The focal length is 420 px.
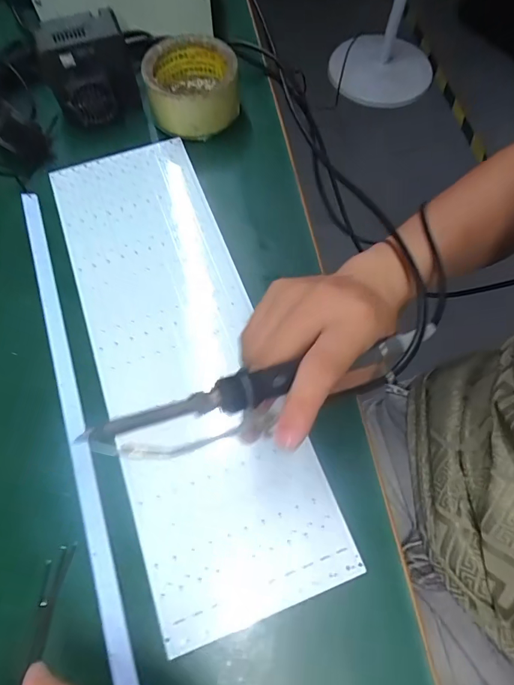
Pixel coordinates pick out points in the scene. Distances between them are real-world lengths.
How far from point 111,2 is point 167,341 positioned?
0.377 m

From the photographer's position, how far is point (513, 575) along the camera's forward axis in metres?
0.312

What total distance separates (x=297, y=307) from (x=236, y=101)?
0.264 metres

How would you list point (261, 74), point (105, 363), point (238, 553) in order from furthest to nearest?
point (261, 74) → point (105, 363) → point (238, 553)

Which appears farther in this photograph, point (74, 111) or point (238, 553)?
point (74, 111)

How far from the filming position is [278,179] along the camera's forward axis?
0.416 meters

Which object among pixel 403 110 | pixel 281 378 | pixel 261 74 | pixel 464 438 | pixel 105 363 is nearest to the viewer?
pixel 281 378

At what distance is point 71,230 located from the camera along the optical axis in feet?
1.212

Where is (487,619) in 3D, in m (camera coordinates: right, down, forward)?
(0.186, 0.224, 0.338)

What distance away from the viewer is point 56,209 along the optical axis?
1.242 ft

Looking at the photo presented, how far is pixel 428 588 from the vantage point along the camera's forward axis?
1.206ft

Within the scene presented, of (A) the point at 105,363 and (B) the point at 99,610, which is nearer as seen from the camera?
(B) the point at 99,610

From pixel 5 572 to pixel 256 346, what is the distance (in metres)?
0.219

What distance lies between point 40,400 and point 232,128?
1.012ft

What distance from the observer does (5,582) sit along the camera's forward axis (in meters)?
0.268

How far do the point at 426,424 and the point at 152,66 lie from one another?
43.6 centimetres

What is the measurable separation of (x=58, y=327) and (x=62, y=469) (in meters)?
0.108

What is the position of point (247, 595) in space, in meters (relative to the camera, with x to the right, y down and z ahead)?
(-0.006, 0.157, 0.259)

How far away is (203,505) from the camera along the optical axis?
281mm

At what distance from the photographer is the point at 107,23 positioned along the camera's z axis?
0.371 metres

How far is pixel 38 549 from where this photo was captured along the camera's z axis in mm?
275

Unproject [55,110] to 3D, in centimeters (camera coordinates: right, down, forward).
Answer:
(-20.1, -23.3, 41.7)

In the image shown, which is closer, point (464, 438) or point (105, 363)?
point (105, 363)
